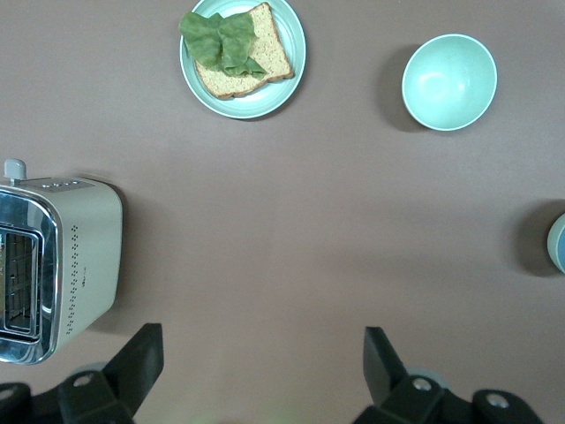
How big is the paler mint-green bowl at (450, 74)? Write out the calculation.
Actual size ~ 13.5 cm
Edge pixels: (449, 34), (449, 130)
Size in pixels = 130 - 34 = 96 px
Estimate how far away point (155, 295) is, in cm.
64.2
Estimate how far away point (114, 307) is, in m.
0.651
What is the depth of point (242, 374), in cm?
66.1
